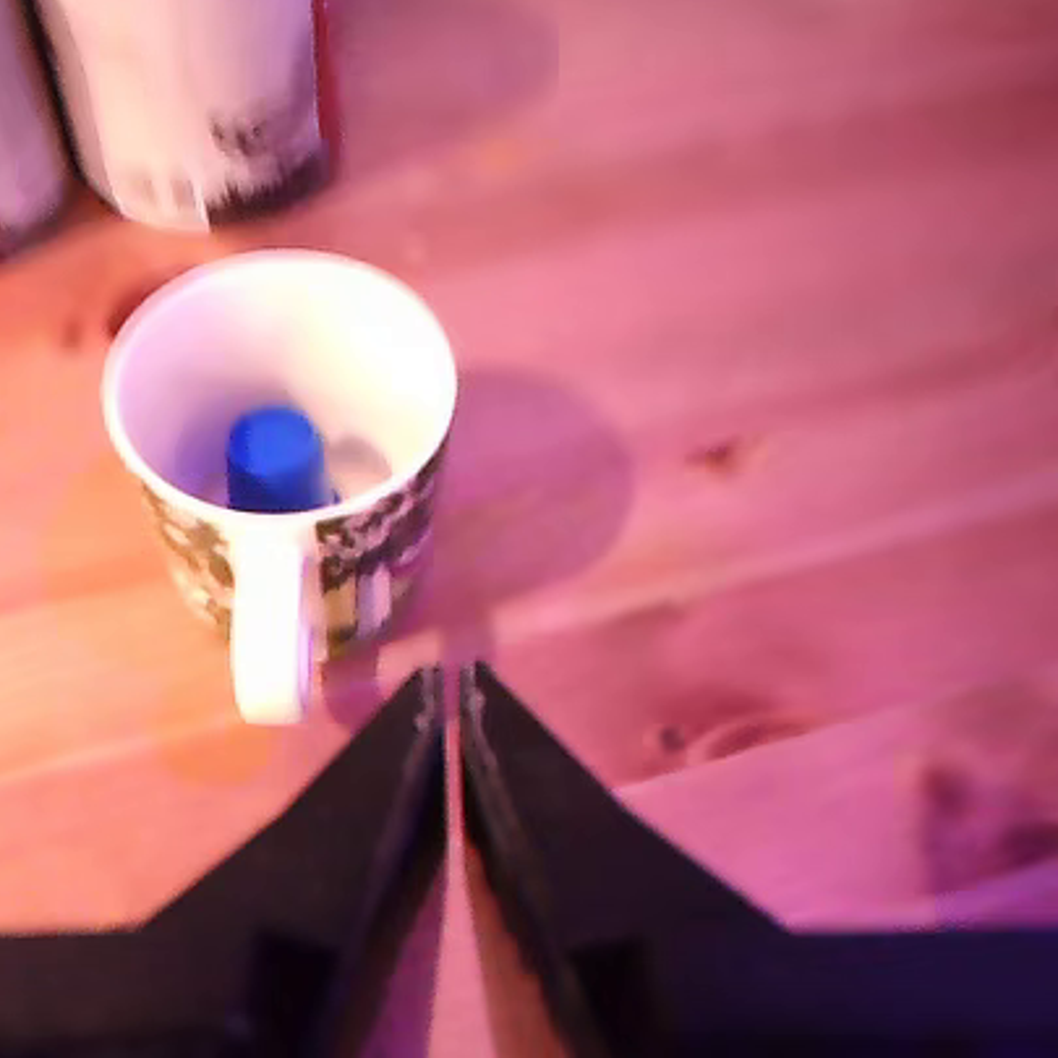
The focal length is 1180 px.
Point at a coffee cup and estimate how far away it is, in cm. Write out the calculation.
Location: (343, 364)
Edges: (219, 258), (386, 624)
Size in the image = sqrt((386 - 219)**2 + (624 - 258)**2) = 402 px
True size ~ 10.5 cm
Depth = focal length * true size / size in the image = 1180 * 10.5 / 402 = 30.8 cm
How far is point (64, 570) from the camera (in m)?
0.337
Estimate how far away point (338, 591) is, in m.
0.285
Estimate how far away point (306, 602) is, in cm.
26.6
